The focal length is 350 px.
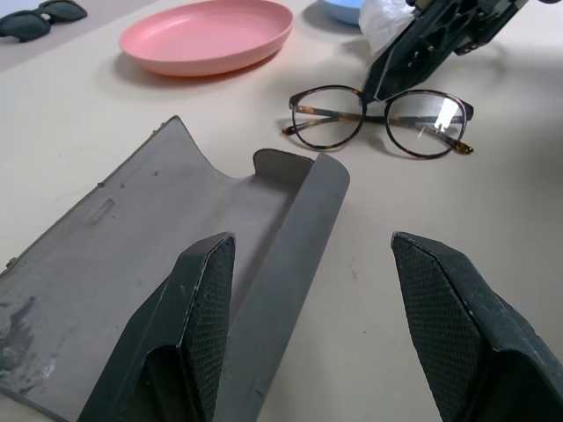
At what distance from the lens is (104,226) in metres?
0.169

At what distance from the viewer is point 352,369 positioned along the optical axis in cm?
13.4

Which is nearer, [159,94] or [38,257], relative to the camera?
[38,257]

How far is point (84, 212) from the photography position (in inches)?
6.39

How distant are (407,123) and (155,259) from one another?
0.190 meters

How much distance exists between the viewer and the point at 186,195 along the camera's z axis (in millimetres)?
206

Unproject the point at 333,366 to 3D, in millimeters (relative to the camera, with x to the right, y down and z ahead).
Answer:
(20, 60, 136)

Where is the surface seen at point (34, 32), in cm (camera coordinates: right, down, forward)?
(-35.3, -25.7, 49.1)

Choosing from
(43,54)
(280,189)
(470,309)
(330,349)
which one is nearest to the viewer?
(470,309)

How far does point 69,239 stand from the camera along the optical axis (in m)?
0.156

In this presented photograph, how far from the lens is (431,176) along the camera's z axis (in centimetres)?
20.9

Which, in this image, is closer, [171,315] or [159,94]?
[171,315]

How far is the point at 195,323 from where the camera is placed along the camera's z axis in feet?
0.217

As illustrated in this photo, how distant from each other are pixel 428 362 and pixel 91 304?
145 millimetres

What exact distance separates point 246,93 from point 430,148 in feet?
0.531

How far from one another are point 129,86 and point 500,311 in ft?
1.201

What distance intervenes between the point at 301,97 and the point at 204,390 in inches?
10.17

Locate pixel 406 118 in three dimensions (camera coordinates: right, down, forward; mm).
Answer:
(90, -68, 251)

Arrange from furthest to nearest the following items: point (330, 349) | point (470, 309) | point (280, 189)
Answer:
1. point (280, 189)
2. point (330, 349)
3. point (470, 309)

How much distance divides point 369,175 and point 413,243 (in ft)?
0.429

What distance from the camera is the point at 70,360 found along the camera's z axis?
0.146m

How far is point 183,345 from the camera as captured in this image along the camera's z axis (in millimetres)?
60

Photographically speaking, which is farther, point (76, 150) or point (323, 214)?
point (76, 150)
